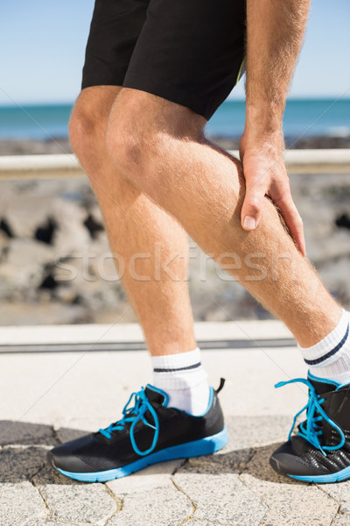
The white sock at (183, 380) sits four feet from the camera.
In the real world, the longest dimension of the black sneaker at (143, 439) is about one foot.
